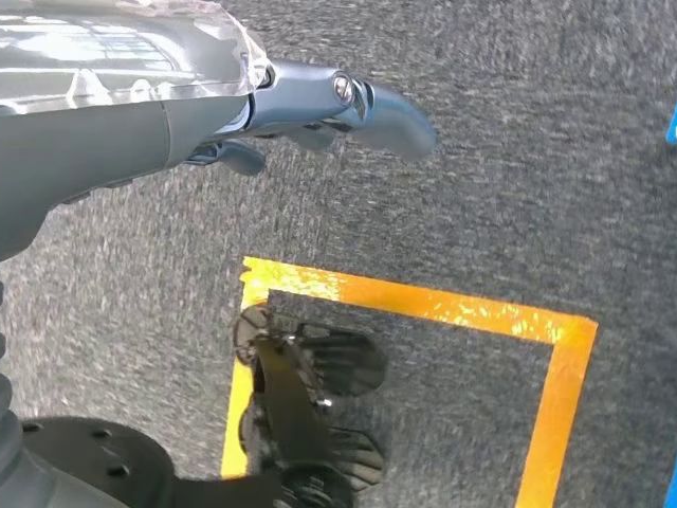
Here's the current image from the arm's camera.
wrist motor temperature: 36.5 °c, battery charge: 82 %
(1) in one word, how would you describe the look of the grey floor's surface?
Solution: speckled
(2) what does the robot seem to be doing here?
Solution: holding its hand above a taped-off floor area
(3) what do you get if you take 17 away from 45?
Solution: it's 28
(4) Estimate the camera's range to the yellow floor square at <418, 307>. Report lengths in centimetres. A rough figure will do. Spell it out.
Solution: Forty-eight centimetres
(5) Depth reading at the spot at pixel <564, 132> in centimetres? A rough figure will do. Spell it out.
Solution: Forty-five centimetres
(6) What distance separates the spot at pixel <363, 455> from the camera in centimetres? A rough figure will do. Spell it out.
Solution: Forty-six centimetres
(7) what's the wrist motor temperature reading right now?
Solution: 36.5 °c
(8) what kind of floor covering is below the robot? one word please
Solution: carpet
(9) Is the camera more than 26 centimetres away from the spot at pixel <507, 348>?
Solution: Yes
